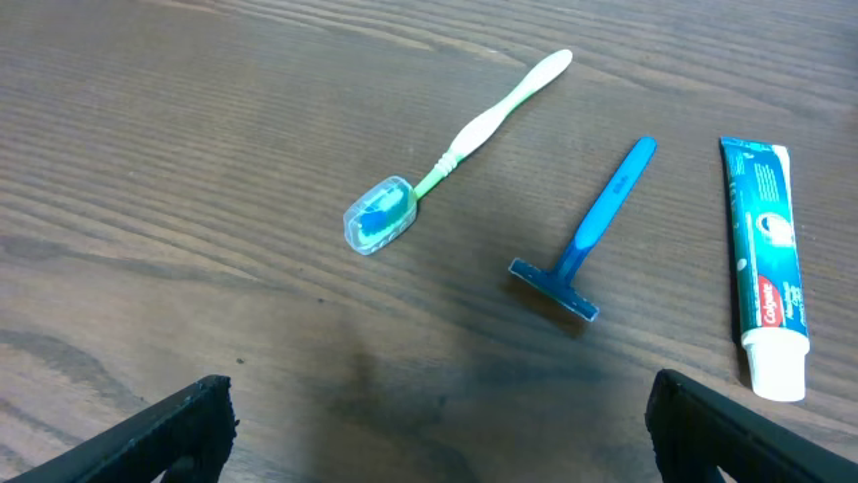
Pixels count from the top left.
Can you tell me the distance from the gripper's fingers to the teal Colgate toothpaste tube @ [775, 342]? About 155 mm
Can you tell me the distance from the gripper's fingers to the green toothbrush @ [380, 215]? About 113 mm
